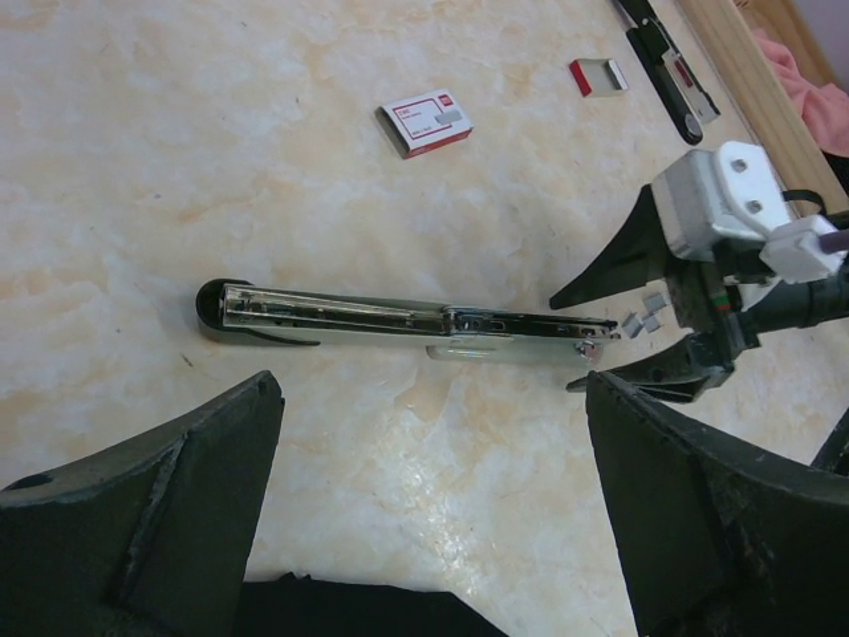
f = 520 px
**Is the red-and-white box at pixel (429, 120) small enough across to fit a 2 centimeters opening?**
no

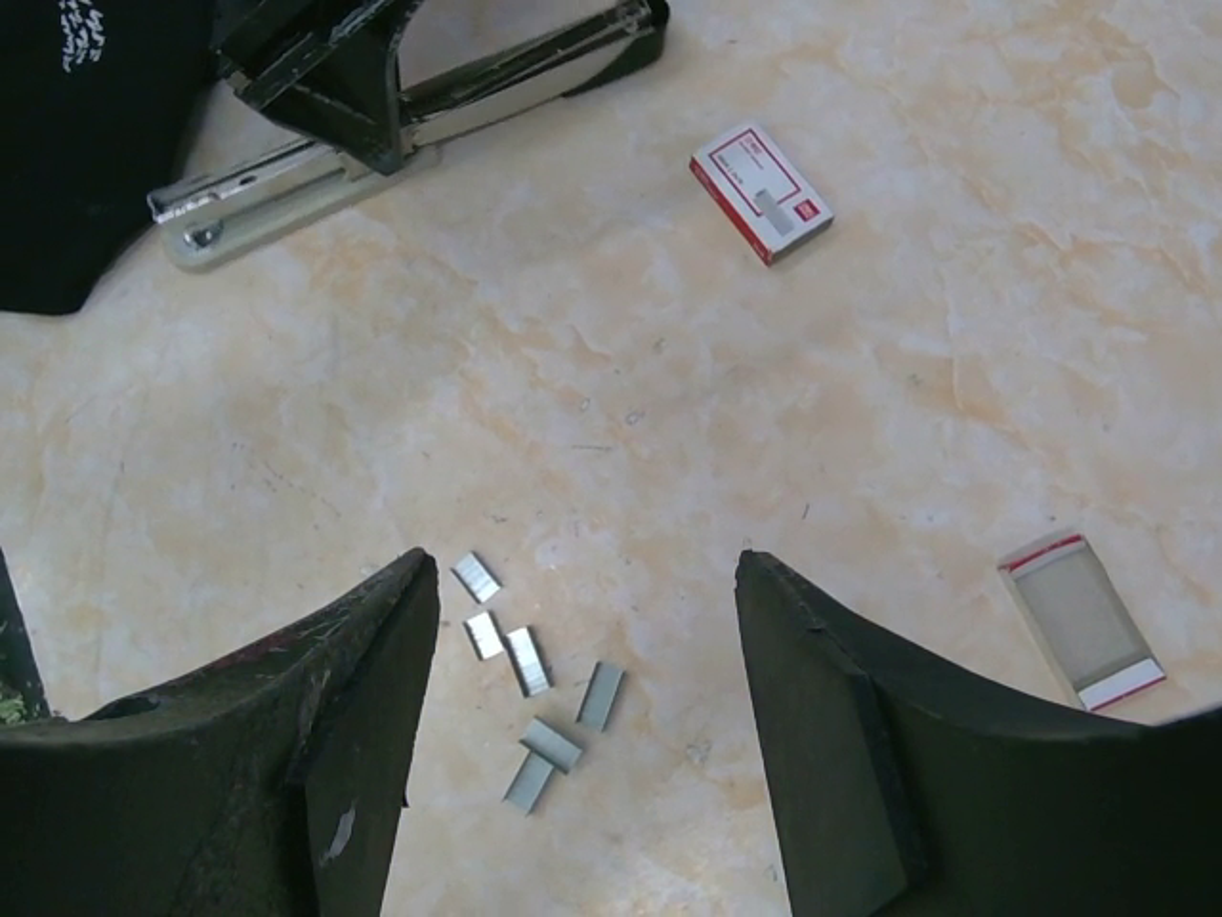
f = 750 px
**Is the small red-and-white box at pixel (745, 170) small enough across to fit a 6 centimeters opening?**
yes

